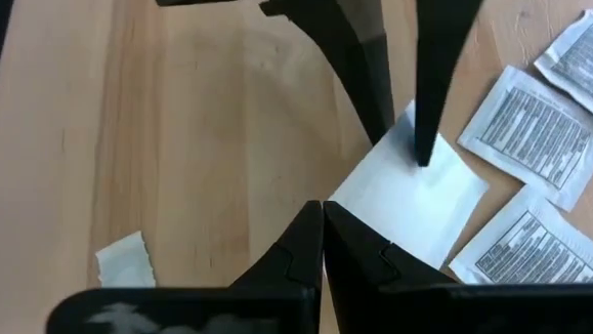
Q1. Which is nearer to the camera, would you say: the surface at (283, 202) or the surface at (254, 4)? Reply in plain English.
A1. Pretty sure it's the surface at (283, 202).

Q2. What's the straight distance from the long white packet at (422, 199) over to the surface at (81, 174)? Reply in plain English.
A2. I'd say 160 millimetres.

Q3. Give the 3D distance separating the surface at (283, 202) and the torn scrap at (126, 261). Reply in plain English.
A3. My estimate is 74 millimetres.

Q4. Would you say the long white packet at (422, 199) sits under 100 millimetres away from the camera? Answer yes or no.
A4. No

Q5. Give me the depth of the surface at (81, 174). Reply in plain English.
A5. 162 millimetres, roughly.

